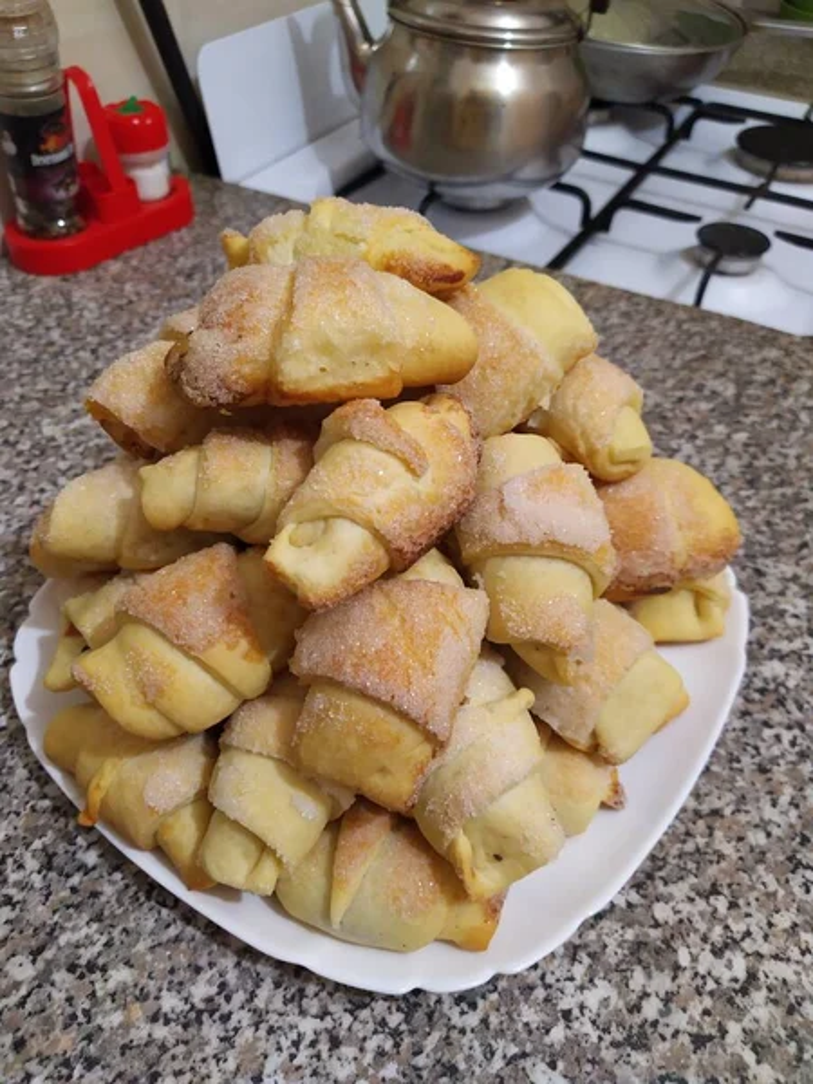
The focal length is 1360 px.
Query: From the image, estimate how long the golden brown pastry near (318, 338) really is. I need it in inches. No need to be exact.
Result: 4 inches
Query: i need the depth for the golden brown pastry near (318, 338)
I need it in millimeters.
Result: 440 millimeters
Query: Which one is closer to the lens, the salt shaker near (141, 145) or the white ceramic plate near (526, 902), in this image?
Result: the white ceramic plate
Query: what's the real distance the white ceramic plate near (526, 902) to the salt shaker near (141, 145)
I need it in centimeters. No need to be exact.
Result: 59 centimeters
